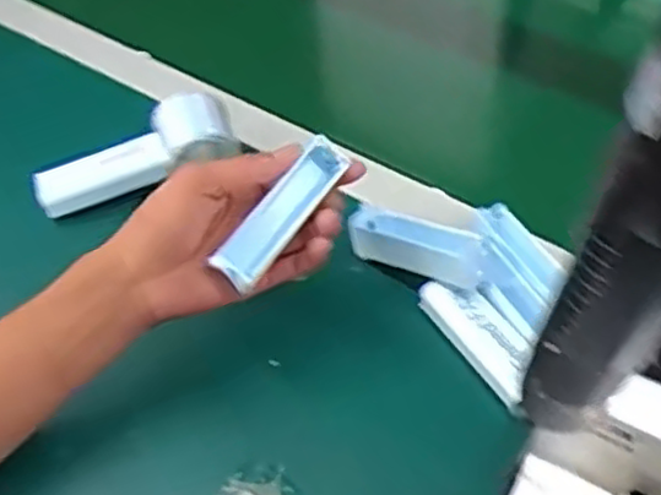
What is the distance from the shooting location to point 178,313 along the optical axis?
496mm

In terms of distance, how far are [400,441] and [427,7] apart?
3.908 ft

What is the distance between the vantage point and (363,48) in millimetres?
1597

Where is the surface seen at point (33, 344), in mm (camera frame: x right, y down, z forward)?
(-168, 55, 472)

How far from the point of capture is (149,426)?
1.713 feet

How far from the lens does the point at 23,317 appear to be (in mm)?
474

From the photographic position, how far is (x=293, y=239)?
504 mm

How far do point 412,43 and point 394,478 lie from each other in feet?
4.047

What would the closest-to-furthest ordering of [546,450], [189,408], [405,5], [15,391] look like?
[546,450], [15,391], [189,408], [405,5]

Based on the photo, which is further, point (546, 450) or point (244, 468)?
point (244, 468)

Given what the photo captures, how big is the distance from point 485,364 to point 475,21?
1.159m

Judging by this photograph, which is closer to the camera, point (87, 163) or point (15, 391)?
point (15, 391)

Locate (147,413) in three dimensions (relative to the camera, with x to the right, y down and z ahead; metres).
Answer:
(-0.116, 0.106, 0.528)

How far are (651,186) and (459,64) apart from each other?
1.466 meters

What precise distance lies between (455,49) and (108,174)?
1097mm

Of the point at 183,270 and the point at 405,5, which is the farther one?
the point at 405,5

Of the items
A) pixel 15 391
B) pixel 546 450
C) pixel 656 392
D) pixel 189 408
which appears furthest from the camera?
pixel 189 408

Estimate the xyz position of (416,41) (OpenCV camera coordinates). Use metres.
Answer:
(0.164, -0.395, 1.590)

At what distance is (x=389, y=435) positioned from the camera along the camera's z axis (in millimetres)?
509

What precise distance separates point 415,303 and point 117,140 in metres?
0.268

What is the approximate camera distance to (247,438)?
1.674ft

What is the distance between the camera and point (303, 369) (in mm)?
538

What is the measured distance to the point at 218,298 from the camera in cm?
49.9
